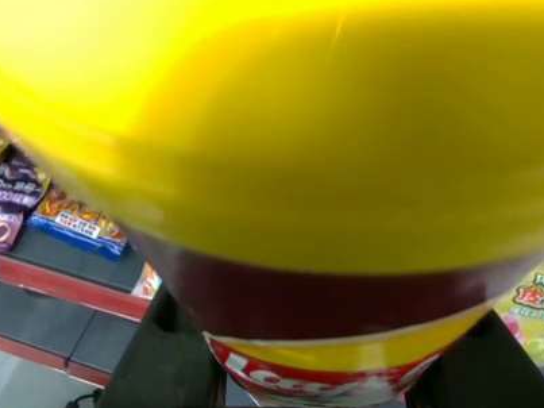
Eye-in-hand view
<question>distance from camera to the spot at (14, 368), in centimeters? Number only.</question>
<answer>100.7</answer>
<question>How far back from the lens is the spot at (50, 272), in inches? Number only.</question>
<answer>25.7</answer>
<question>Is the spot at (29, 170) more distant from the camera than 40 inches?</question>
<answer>No.</answer>
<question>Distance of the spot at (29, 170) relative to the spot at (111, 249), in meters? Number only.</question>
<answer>0.230</answer>
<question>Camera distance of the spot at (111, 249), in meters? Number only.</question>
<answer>0.653</answer>
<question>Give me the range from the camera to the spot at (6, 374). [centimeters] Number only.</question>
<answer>100.0</answer>
